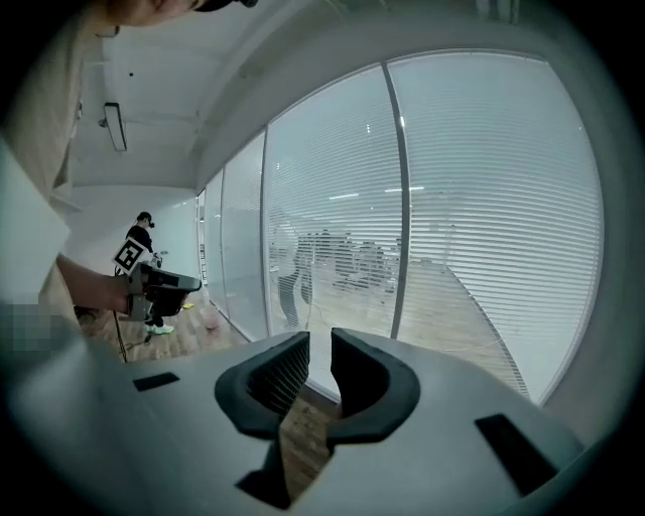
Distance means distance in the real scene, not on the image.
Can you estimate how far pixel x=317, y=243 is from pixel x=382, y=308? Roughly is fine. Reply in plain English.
approx 579 mm

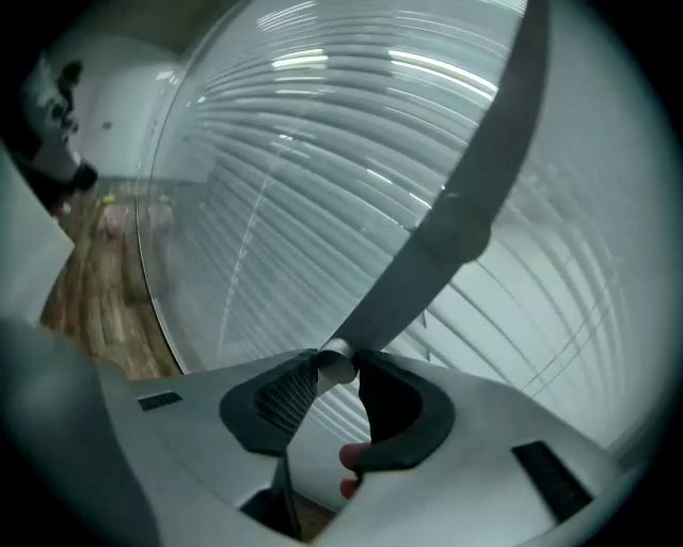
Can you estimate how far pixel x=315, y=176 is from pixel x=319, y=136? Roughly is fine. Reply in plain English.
approx 39 mm

